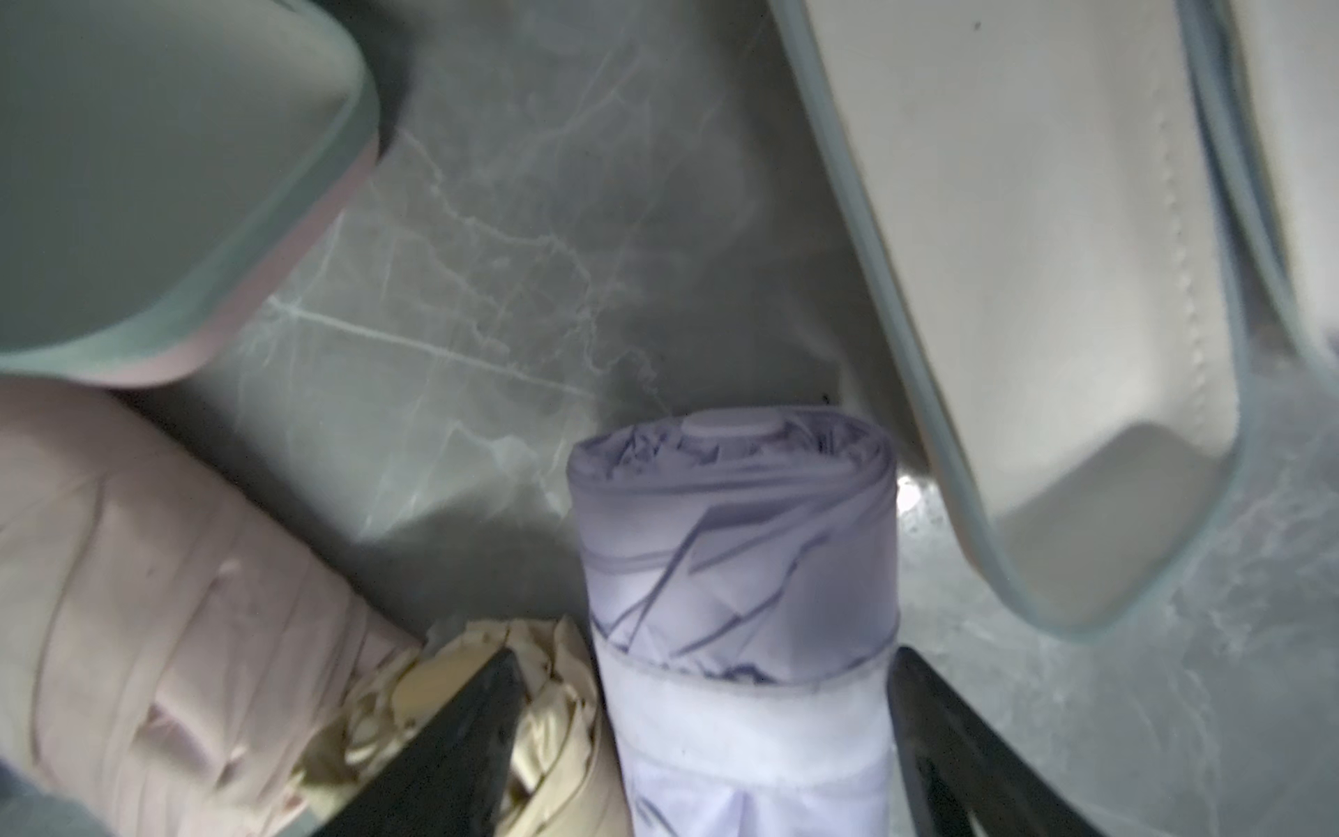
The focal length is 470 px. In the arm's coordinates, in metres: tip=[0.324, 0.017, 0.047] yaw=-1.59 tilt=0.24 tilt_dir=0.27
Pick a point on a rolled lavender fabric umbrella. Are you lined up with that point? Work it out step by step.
Rolled lavender fabric umbrella: pixel (731, 552)
Going straight down, the gripper lands at: (694, 674)
Gap right in the picture ~ 0.006 m
Gap up in the picture ~ 0.026 m
Picture right, in the arm's axes = (cos(yaw), sin(yaw)) = (cos(-1.59), sin(-1.59)) = (-0.019, -1.000)
Picture up, in the arm's axes = (-sin(yaw), cos(yaw)) = (1.000, -0.019)
Move = gap right * picture right + gap up * picture up = 0.006 * (-0.019, -1.000) + 0.026 * (1.000, -0.019) = (0.026, -0.006) m
New position = tip + move = (0.324, 0.017) + (0.026, -0.006) = (0.350, 0.011) m
Distance to move = sqrt(0.026**2 + (-0.006)**2) = 0.027 m
Lined up (within 0.02 m)? 0.027 >= 0.02, so no
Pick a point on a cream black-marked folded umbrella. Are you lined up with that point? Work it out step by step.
Cream black-marked folded umbrella: pixel (557, 733)
Going straight down, the gripper lands at: (694, 674)
Gap right in the picture ~ -0.032 m
Gap up in the picture ~ -0.022 m
Picture right, in the arm's axes = (cos(yaw), sin(yaw)) = (cos(-1.59), sin(-1.59)) = (-0.019, -1.000)
Picture up, in the arm's axes = (-sin(yaw), cos(yaw)) = (1.000, -0.019)
Move = gap right * picture right + gap up * picture up = -0.032 * (-0.019, -1.000) + (-0.022) * (1.000, -0.019) = (-0.021, 0.032) m
New position = tip + move = (0.324, 0.017) + (-0.021, 0.032) = (0.303, 0.049) m
Distance to move = sqrt((-0.021)**2 + 0.032**2) = 0.038 m
Lined up (within 0.02 m)? 0.038 >= 0.02, so no
